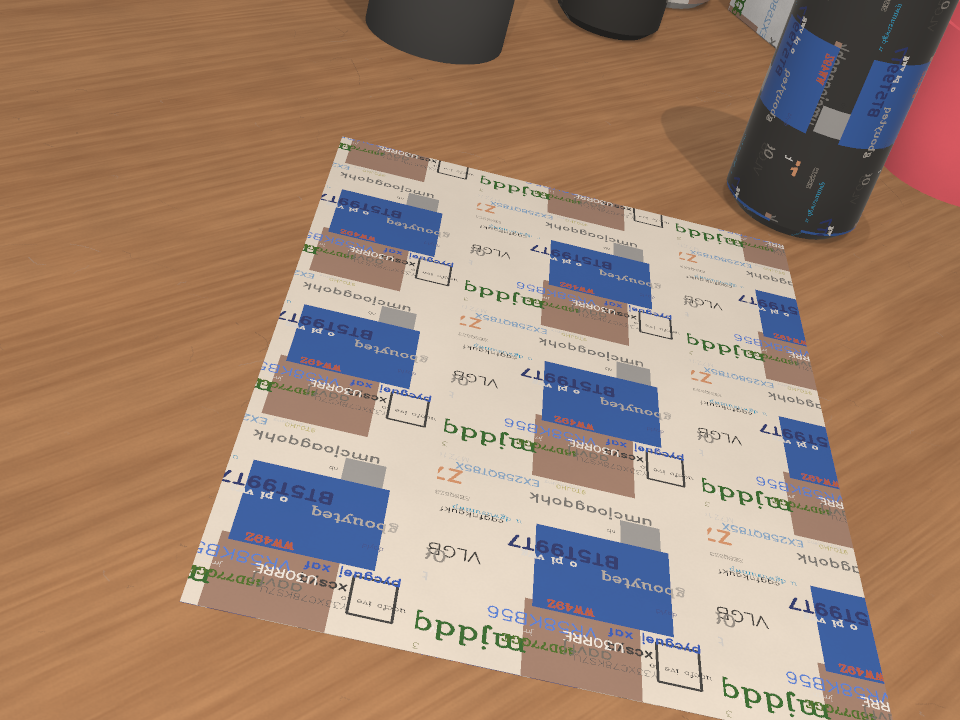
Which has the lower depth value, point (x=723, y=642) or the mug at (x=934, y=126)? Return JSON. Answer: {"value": "point (x=723, y=642)"}
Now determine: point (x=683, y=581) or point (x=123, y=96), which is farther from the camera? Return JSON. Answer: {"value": "point (x=123, y=96)"}
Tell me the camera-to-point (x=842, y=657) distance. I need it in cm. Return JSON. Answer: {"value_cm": 42}
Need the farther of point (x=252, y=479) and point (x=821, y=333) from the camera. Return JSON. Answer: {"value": "point (x=821, y=333)"}
